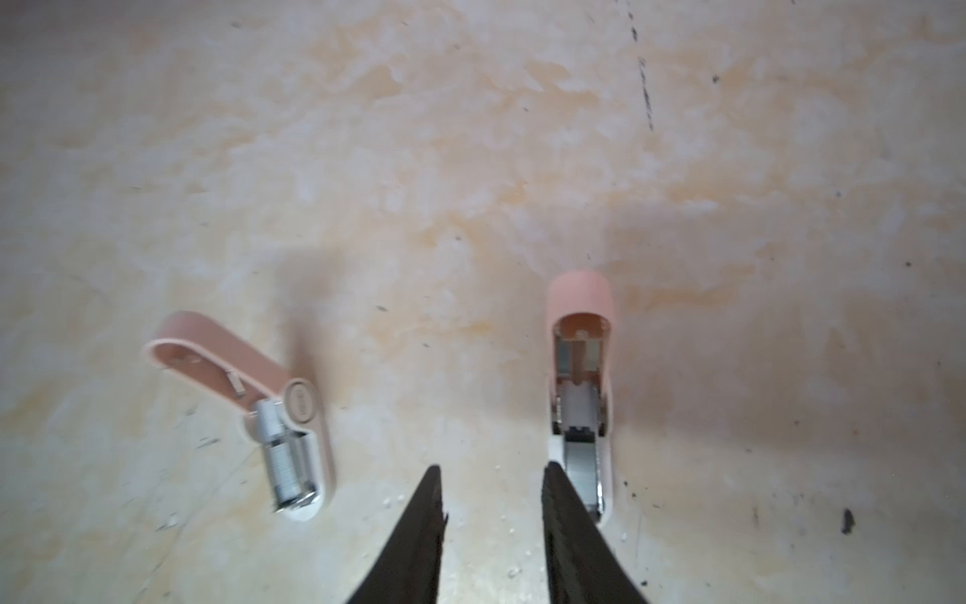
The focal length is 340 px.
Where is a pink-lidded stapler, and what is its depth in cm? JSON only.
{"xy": [192, 347], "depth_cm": 14.2}
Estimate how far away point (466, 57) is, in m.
0.213
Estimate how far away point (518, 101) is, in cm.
20.0
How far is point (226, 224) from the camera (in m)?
0.229
